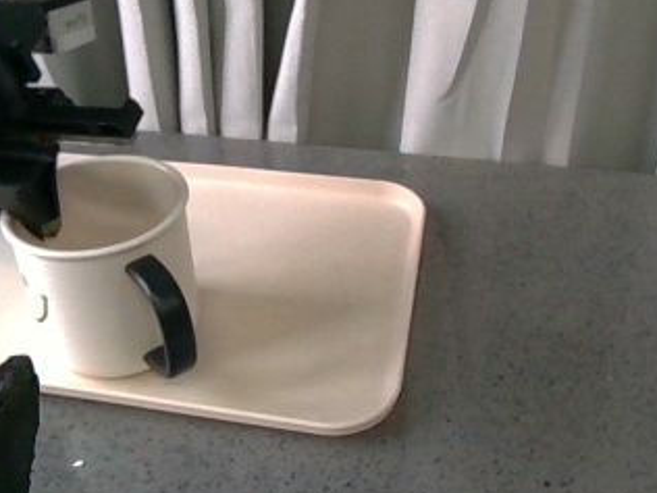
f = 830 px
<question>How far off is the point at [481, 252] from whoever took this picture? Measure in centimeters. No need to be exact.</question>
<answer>54</answer>
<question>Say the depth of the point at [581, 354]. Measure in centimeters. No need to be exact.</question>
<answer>46</answer>
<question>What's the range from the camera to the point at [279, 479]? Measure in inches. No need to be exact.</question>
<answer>15</answer>
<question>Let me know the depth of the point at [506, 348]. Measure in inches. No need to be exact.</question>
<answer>18</answer>
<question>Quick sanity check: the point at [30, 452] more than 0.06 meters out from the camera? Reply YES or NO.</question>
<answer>YES</answer>
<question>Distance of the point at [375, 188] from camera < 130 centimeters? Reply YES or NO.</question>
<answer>YES</answer>
